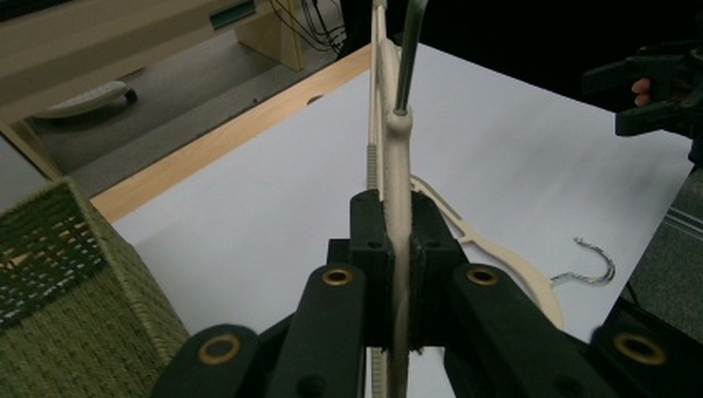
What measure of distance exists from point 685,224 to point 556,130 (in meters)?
0.97

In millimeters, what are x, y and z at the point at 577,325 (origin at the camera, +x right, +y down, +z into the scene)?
(216, 121, 337)

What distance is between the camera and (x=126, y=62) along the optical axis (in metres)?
1.29

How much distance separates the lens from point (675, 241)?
108.0 cm

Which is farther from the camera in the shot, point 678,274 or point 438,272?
point 678,274

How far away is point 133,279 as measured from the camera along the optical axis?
0.30 meters

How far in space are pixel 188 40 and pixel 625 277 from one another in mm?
1543

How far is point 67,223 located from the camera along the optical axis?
0.37 meters

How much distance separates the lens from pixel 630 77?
0.37 meters

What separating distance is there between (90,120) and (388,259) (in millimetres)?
2041

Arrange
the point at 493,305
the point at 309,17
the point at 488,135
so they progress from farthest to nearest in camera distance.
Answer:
the point at 309,17 > the point at 488,135 > the point at 493,305

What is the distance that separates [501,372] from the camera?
0.05m

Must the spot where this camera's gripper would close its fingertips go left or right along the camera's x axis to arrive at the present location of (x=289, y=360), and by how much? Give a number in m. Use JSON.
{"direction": "left", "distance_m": 0.019}

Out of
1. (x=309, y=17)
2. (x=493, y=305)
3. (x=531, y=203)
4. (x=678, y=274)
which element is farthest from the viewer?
(x=309, y=17)

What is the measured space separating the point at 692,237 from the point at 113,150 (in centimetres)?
211.4

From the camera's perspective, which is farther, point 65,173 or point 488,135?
point 65,173

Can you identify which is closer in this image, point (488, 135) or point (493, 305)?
point (493, 305)

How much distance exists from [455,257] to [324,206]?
38.3 cm

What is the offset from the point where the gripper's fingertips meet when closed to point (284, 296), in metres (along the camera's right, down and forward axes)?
(-0.080, 0.096, 0.265)

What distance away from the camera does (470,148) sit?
508 millimetres

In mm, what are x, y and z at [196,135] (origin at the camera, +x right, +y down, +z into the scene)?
(-660, -271, 1536)

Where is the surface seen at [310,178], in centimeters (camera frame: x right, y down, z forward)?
(-5.3, -2.7, 48.9)

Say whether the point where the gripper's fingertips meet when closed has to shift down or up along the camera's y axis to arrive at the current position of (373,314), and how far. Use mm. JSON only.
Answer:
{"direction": "down", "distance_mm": 18}

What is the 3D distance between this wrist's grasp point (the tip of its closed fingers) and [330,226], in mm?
324

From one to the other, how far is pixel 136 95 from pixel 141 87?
88mm

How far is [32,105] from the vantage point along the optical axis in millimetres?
1164

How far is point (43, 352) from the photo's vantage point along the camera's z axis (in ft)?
1.15
